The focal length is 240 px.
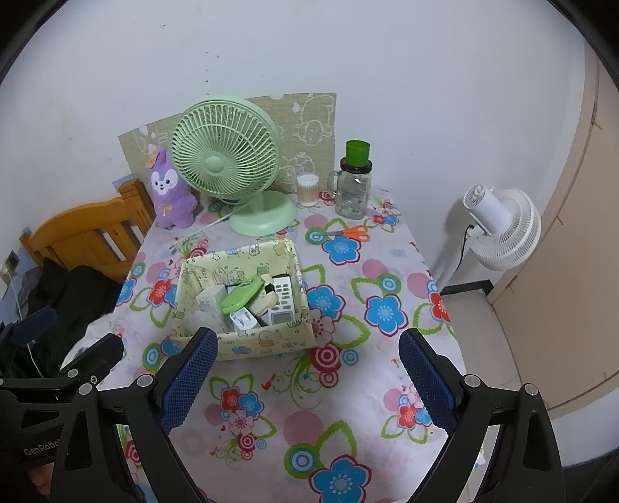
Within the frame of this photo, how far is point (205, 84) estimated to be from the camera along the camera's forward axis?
398 millimetres

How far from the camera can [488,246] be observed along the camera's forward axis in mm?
588

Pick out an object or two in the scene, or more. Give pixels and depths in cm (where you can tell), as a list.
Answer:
- green desk fan (226, 163): 35.7 cm
- pale yellow patterned box (267, 344): 31.4 cm
- green-capped glass jar (354, 186)
- purple plush (170, 194): 51.0 cm
- white floor fan (503, 228): 53.8 cm
- cotton-swab jar (308, 190): 57.1 cm

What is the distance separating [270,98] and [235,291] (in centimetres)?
44.0

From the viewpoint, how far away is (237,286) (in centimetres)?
41.3

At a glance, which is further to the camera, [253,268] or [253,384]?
[253,268]

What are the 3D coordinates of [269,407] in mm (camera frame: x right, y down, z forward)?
(-57, 211, 303)

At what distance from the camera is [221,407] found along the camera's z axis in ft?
0.988

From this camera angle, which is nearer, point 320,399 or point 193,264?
point 320,399

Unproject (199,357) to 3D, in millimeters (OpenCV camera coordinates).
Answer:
(-48, 41, 93)

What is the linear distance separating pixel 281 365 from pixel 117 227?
2.373ft

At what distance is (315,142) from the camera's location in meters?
0.553

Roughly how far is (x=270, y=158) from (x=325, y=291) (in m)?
0.259

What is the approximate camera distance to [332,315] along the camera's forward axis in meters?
0.403

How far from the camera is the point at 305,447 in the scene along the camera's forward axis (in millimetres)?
263

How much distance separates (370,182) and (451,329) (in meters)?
0.353

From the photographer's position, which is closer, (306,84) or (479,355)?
(306,84)

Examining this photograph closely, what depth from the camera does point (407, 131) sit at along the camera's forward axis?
20.95 inches
